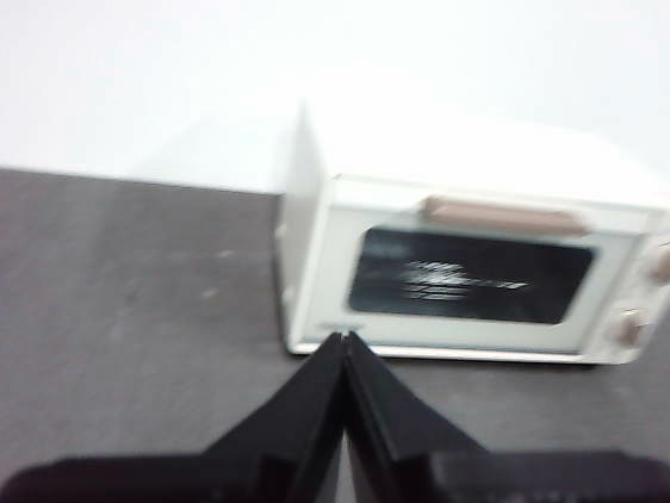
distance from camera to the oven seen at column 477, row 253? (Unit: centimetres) Roughly 46.6 cm.
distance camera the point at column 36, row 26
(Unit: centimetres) It's about 63.8 cm away.
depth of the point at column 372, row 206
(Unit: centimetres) Depth: 41.9 cm.
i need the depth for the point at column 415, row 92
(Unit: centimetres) Looks like 76.5 cm.
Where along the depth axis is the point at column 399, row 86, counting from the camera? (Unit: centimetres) The depth is 75.7 cm.
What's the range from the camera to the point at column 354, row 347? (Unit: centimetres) Roughly 12.0 cm from the viewpoint.
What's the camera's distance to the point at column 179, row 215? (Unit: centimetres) Roughly 70.2 cm from the viewpoint.
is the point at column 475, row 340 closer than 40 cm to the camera No
